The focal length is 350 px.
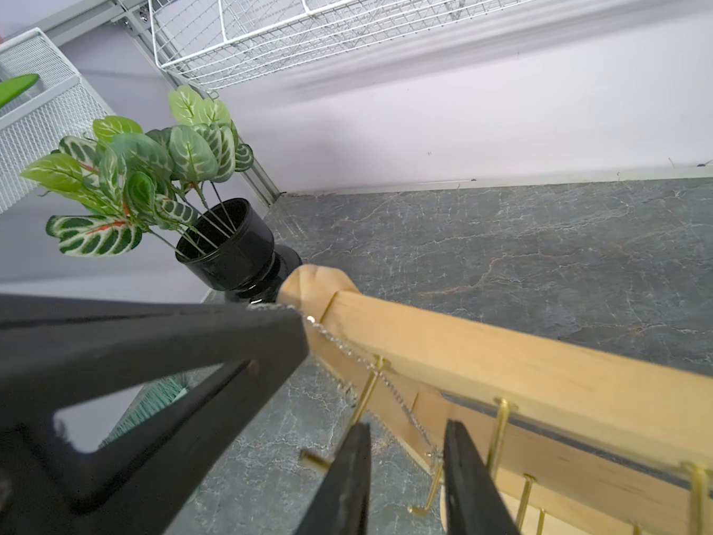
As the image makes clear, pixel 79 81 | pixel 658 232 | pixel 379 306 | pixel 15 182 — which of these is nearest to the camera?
pixel 379 306

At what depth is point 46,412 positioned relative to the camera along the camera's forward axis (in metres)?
0.07

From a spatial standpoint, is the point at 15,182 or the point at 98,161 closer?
the point at 98,161

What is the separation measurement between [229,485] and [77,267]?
365mm

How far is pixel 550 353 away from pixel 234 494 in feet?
1.40

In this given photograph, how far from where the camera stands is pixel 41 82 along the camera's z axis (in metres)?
0.45

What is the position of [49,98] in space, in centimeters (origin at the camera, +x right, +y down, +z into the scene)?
(-30.9, -16.2, 39.8)

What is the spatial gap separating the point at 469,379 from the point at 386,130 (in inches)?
20.52

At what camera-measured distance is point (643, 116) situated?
369 mm

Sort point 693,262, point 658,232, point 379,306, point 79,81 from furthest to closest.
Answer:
1. point 79,81
2. point 658,232
3. point 693,262
4. point 379,306

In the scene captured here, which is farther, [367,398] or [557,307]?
[557,307]

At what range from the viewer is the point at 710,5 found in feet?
0.91

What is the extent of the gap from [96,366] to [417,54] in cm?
48.1

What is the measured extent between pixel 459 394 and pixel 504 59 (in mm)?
435

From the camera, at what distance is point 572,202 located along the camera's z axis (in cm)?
43.0

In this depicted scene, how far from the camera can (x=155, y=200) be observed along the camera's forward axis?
32.6 cm

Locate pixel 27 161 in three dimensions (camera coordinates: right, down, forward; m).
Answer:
(-0.321, -0.100, 0.394)

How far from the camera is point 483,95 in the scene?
0.44 metres

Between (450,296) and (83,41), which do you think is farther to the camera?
(83,41)

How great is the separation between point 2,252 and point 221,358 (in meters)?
0.57

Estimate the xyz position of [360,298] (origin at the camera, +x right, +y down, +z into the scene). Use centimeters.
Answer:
(0.2, 0.9, 11.0)

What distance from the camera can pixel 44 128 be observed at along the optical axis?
40.0cm

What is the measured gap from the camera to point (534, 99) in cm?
41.3
